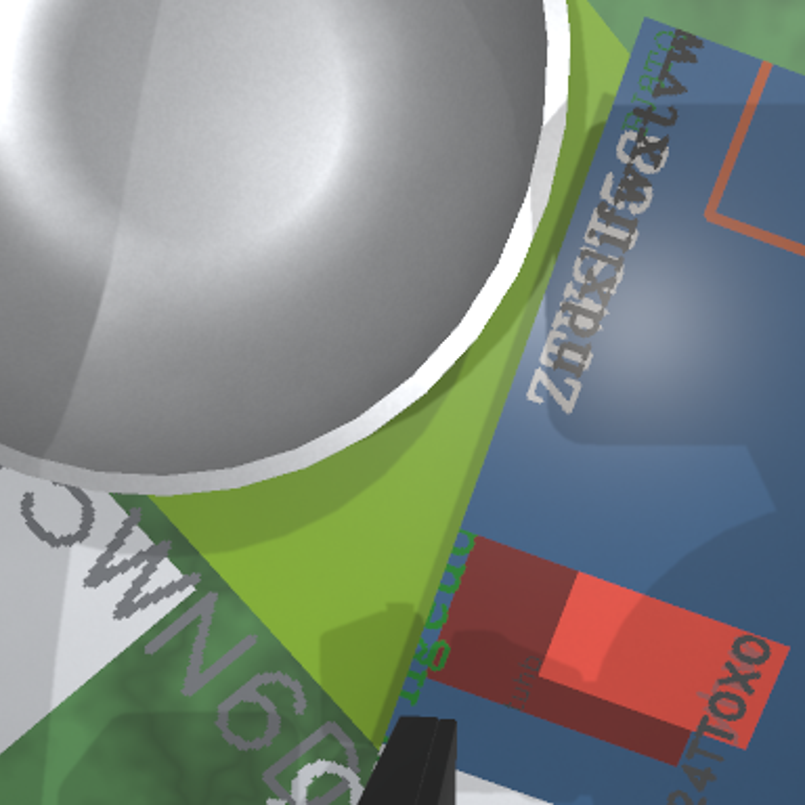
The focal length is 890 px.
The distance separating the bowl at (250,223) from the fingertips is 0.11 meters.
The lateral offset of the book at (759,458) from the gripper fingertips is 0.01 meters to the right.
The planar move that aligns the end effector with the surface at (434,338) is 0.04 meters to the left and 0.05 meters up.
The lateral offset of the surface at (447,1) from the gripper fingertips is 0.04 meters to the left.
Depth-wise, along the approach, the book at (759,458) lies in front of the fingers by 0.03 meters.
